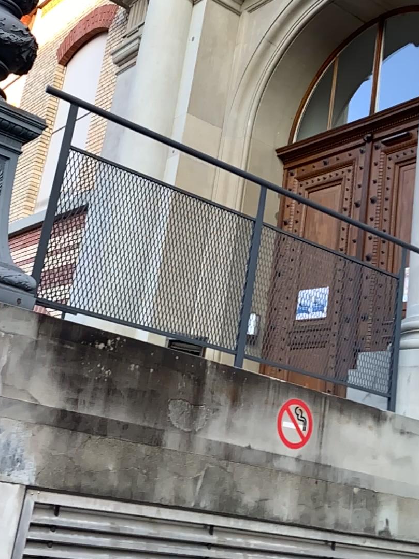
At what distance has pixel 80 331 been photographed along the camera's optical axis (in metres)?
2.92

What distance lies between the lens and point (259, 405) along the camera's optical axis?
11.1 ft

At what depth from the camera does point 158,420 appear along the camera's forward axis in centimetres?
309

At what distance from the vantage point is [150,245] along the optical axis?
3.64 meters

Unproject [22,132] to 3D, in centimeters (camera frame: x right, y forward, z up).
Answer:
(-70, 309, 55)

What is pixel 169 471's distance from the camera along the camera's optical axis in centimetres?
311

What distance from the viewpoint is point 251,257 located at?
400 centimetres

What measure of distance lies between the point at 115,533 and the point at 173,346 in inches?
26.6

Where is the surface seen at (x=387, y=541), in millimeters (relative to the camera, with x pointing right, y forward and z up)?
(799, 3799, -1167)

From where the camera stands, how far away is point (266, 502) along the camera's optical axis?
338cm

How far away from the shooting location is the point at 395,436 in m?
3.86

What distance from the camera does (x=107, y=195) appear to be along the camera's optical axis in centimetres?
353

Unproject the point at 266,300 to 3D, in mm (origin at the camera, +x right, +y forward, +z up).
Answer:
(279, 4013, -99)
